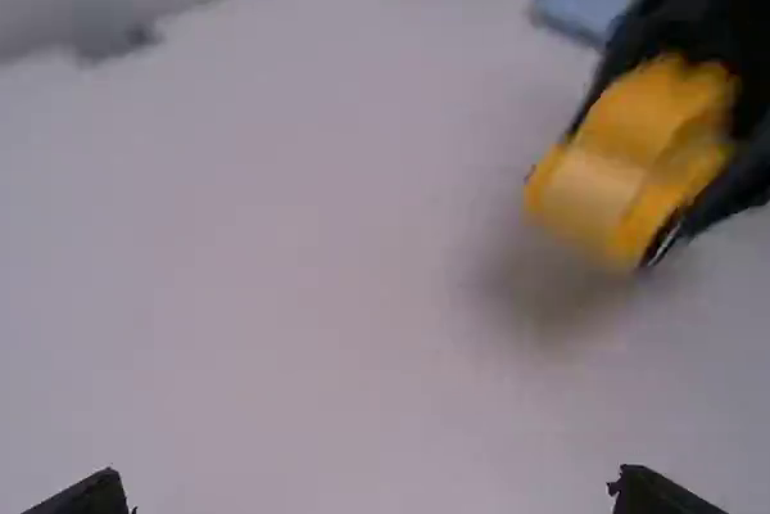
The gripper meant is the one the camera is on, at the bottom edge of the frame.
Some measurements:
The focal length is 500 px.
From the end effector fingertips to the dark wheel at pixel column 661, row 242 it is 16.1 cm.
